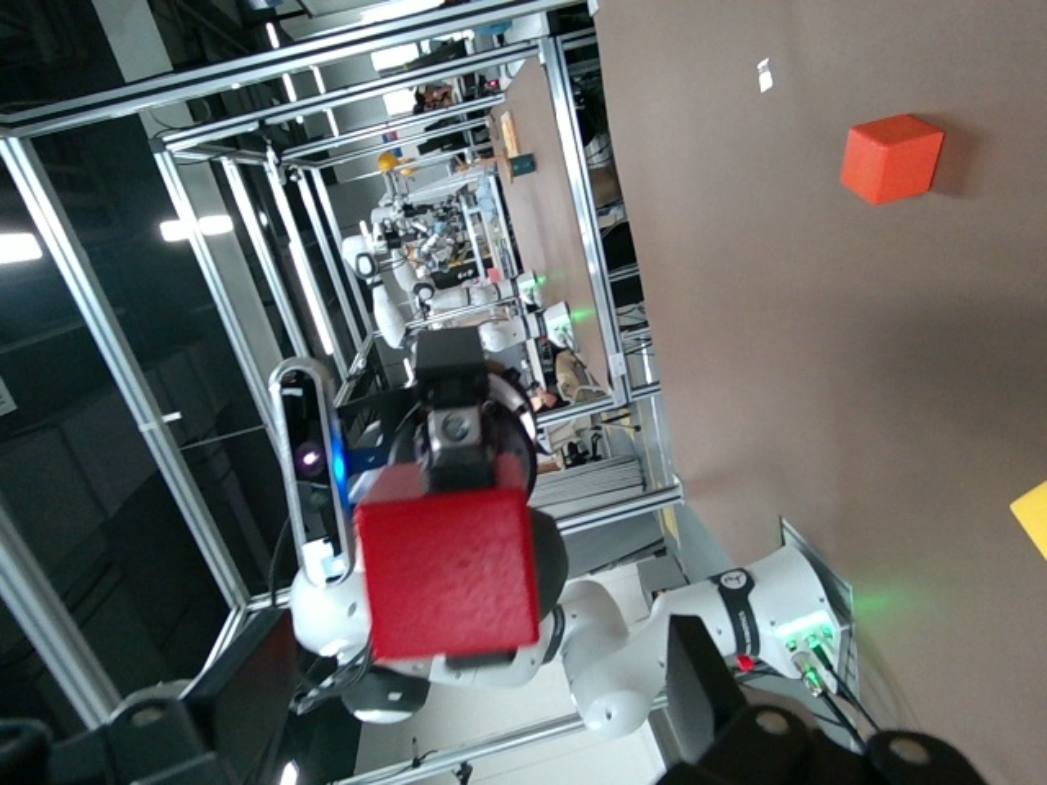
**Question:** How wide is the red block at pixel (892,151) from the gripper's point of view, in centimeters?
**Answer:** 6.9 cm

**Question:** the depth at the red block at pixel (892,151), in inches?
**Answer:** 19.3 in

